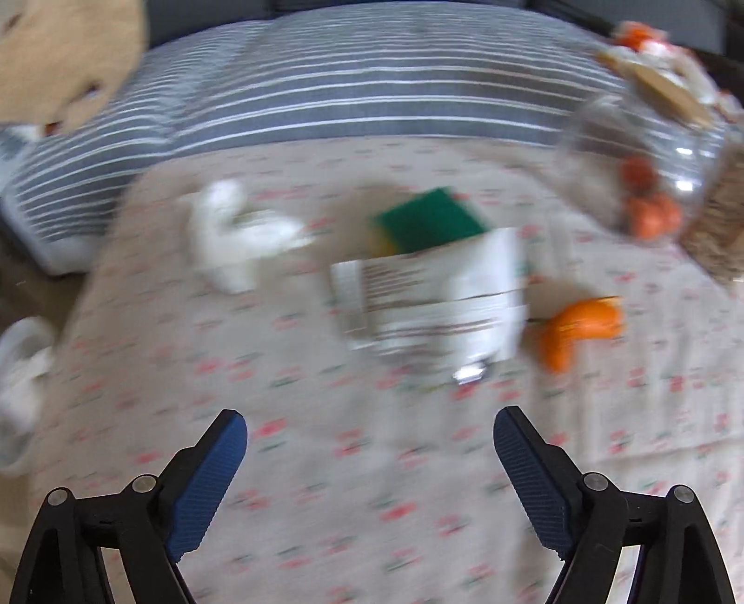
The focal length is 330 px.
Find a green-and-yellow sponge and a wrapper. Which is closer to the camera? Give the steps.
Green-and-yellow sponge: pixel (428, 218), depth ≈ 19.7 cm
Wrapper: pixel (432, 297), depth ≈ 15.7 cm
Comparison: 15.7 < 19.7
Closer: wrapper
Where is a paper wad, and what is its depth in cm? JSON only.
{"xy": [232, 232], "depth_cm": 20.0}
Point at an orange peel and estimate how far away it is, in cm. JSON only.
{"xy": [577, 325], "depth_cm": 16.0}
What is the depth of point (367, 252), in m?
0.215
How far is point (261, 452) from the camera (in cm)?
15.7
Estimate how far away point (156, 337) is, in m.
0.196
